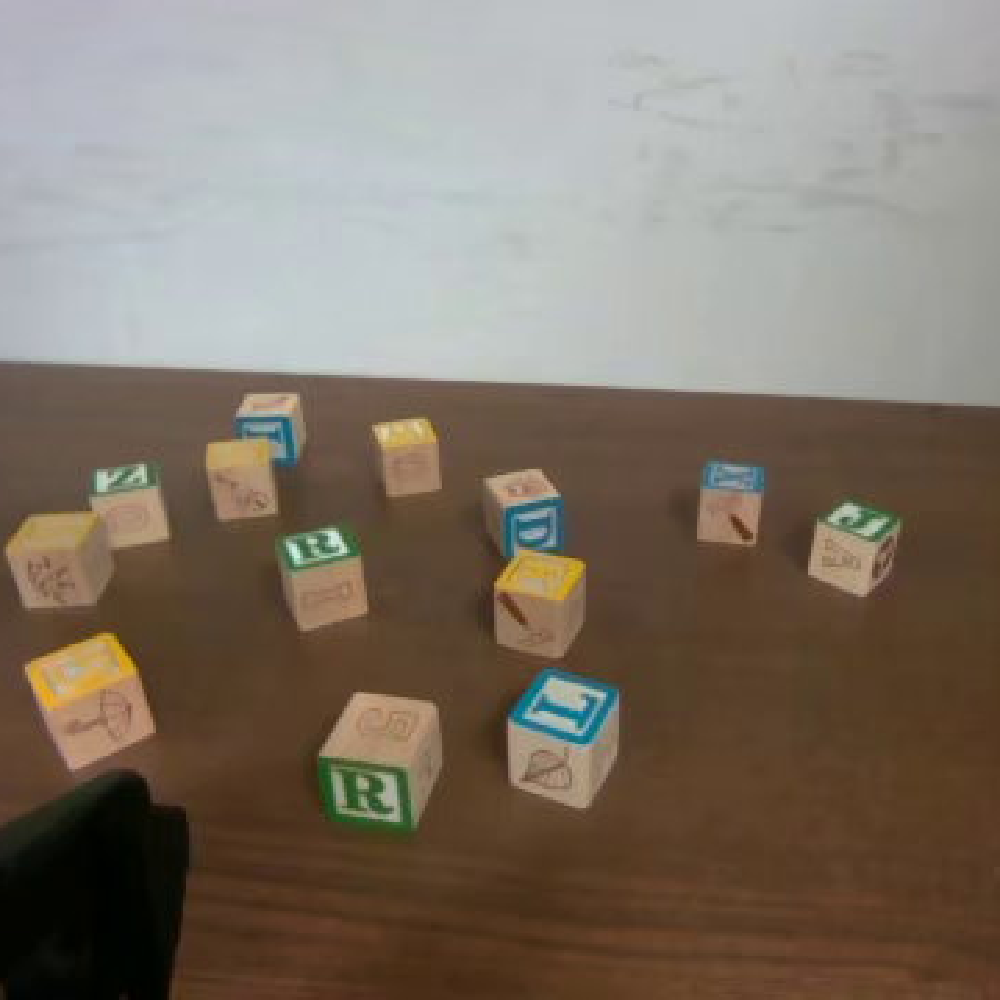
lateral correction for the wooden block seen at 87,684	Left.
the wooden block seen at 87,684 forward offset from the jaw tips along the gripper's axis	183 mm.
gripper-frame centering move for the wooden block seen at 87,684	Left: 179 mm, down: 117 mm.
